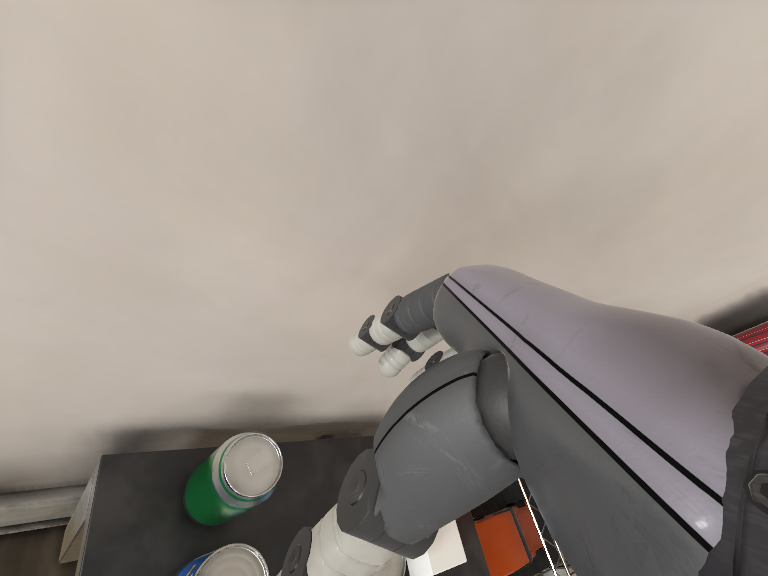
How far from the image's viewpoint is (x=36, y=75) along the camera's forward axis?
5.04 inches

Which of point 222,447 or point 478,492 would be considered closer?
point 478,492

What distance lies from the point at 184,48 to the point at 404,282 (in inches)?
7.87

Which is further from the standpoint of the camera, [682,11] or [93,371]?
[93,371]

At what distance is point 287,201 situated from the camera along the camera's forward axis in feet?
0.650

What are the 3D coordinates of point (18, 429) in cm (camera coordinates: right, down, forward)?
(-34.9, 13.5, 34.8)

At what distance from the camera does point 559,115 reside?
0.193 meters

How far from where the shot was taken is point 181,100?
0.145 meters

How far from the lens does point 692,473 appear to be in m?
0.041

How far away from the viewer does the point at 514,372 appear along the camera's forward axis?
0.224 ft

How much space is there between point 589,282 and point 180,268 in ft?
1.193

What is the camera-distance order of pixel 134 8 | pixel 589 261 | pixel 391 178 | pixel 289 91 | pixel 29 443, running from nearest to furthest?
pixel 134 8 → pixel 289 91 → pixel 391 178 → pixel 589 261 → pixel 29 443

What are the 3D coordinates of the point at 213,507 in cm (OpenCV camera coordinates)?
(-15.7, 20.2, 33.4)

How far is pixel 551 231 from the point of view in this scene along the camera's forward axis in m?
0.279

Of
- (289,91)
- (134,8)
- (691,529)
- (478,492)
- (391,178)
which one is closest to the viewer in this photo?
(691,529)

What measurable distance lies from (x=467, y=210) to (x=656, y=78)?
0.115m

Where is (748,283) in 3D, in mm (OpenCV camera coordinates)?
(484, -6, 483)

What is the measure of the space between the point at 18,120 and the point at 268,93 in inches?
3.67

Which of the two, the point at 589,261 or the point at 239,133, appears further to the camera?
the point at 589,261

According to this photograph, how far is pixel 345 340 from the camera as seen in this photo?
0.351 meters

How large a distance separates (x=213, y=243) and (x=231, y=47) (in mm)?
108

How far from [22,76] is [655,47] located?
0.263m

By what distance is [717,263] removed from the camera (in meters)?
0.404
